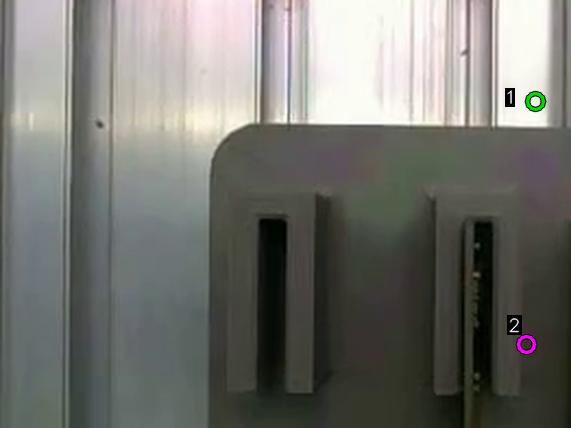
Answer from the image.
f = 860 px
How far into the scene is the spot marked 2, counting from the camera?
Roughly 16.5 cm

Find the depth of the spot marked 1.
Roughly 17.6 cm

